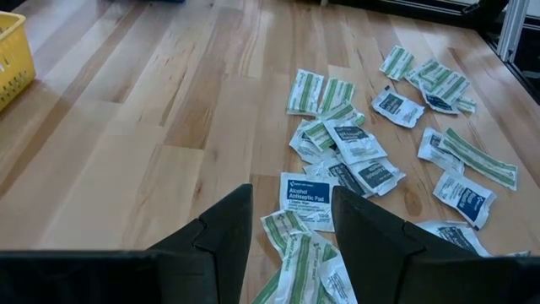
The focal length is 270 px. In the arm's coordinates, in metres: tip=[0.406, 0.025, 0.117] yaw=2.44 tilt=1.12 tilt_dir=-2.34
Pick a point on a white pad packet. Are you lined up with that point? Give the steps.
White pad packet: pixel (308, 198)
Where the gripper would land if lowered vertically: (264, 290)
Error right in the picture ≈ 0.036 m
Error up in the picture ≈ 0.074 m
Picture right, in the arm's axes = (cos(yaw), sin(yaw)) = (cos(2.44), sin(2.44)) = (-0.764, 0.645)
Picture up, in the arm's axes = (-sin(yaw), cos(yaw)) = (-0.645, -0.764)
Move = error right × picture right + error up × picture up = 0.036 × (-0.764, 0.645) + 0.074 × (-0.645, -0.764) = (-0.075, -0.033) m
Target = tip + move = (0.406, 0.025) + (-0.075, -0.033) = (0.331, -0.008) m
Length of the move = √((-0.075)² + (-0.033)²) = 0.082 m
Lined up (within 0.02 m)? 0.082 ≥ 0.02, so no
